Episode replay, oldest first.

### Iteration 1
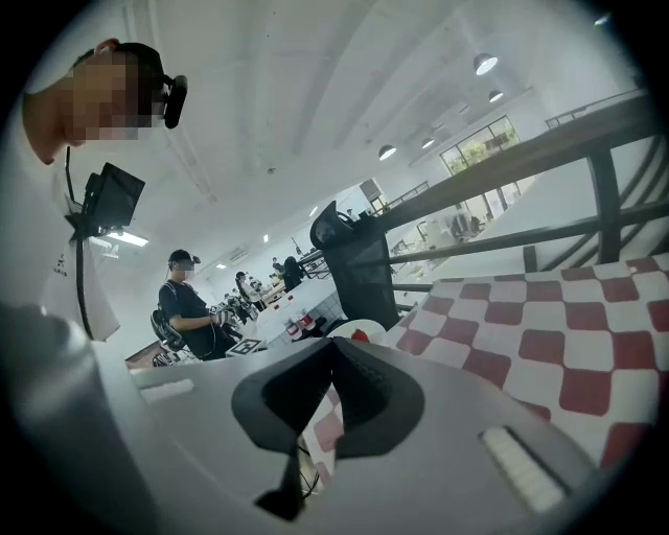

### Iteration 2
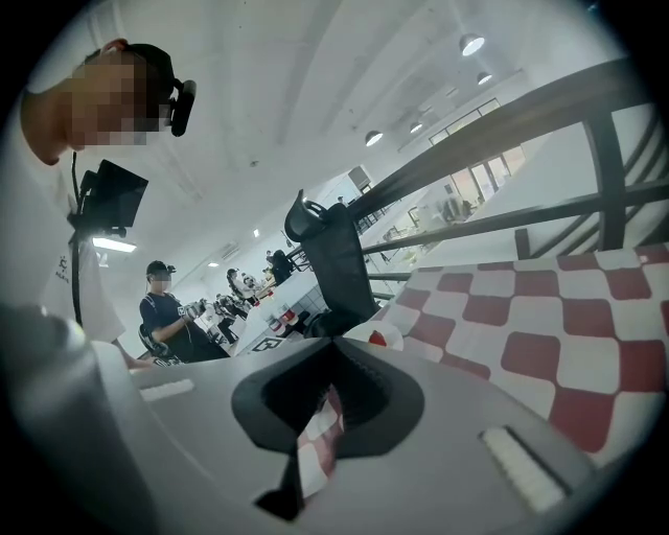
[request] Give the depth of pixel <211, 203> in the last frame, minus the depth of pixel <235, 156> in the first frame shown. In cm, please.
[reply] 74
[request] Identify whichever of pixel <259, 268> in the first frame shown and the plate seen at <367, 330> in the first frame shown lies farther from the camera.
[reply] pixel <259, 268> in the first frame shown
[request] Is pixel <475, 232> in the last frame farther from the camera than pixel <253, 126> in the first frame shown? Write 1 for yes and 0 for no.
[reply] 0
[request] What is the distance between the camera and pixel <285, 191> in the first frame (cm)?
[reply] 429
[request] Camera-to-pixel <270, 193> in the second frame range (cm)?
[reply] 426
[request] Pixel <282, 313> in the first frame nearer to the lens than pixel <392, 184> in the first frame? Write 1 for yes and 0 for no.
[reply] 1
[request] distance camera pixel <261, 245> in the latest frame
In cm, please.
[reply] 509
